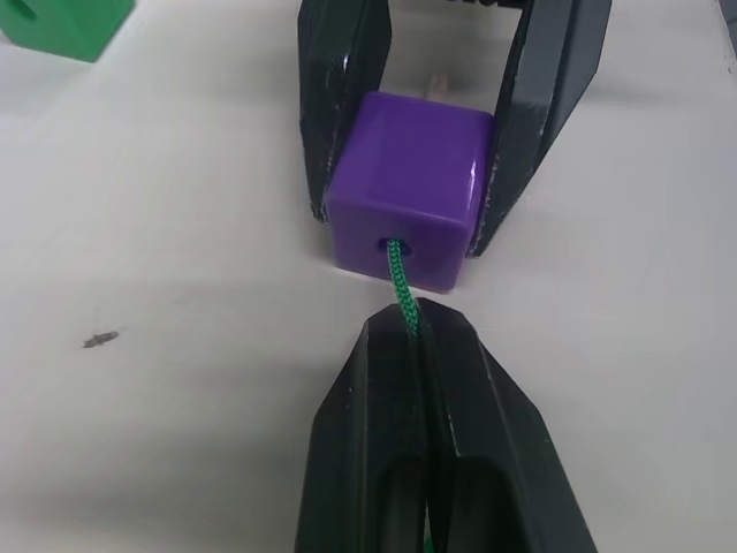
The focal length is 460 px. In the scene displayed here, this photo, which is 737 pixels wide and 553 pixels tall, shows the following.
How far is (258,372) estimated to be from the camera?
102mm

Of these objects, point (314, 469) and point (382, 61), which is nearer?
point (314, 469)

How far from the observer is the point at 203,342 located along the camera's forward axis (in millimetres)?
105

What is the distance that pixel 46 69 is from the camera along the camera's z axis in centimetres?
14.4

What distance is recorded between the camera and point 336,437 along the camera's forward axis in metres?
0.062

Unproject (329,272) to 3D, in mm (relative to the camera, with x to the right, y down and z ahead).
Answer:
(-9, 0, 112)

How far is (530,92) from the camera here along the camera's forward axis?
0.082 metres

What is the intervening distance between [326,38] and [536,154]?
0.046 meters

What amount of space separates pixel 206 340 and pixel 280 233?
0.032 m

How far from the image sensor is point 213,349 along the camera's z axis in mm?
104

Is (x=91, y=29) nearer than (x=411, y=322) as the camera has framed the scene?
No

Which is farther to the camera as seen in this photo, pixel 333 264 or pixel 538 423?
pixel 333 264

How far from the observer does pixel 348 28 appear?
0.293ft

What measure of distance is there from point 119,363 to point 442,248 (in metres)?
0.077

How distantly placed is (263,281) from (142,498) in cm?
5.2

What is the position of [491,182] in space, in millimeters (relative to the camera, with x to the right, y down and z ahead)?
(23, -17, 86)

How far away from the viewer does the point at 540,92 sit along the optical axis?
8.2cm

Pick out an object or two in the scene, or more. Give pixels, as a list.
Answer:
- lace [402, 282]
